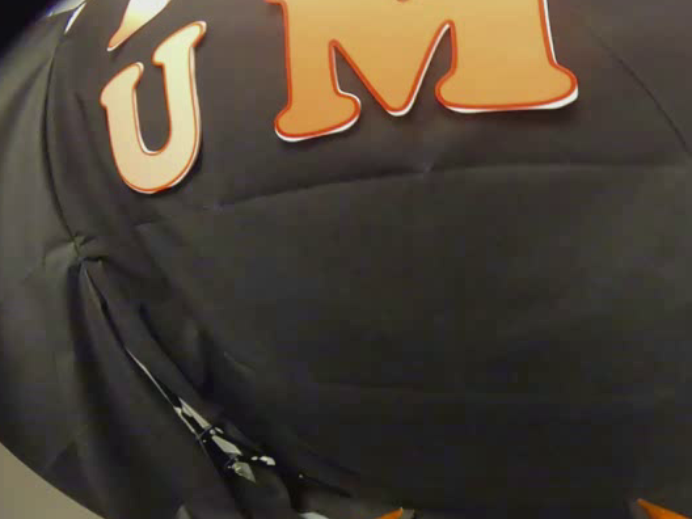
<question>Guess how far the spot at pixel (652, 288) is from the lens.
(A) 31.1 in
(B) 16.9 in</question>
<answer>(B) 16.9 in</answer>
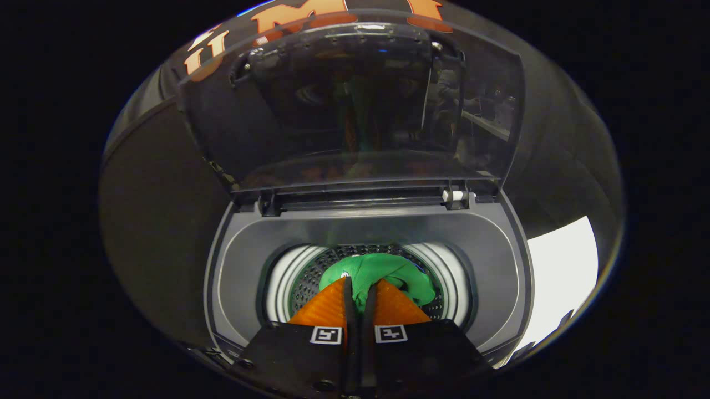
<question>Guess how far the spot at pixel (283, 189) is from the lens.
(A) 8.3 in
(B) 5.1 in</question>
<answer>(A) 8.3 in</answer>
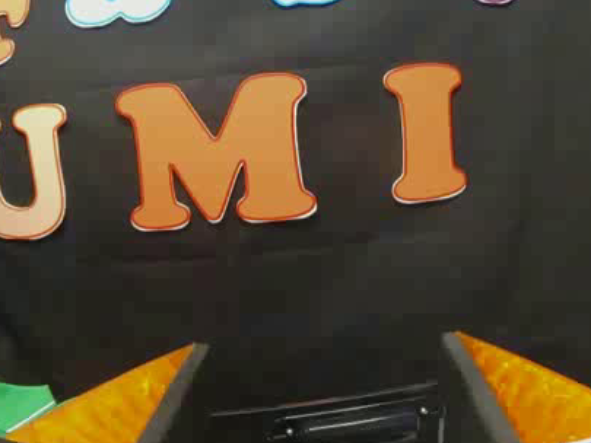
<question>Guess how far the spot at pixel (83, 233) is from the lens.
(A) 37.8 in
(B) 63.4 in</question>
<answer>(A) 37.8 in</answer>
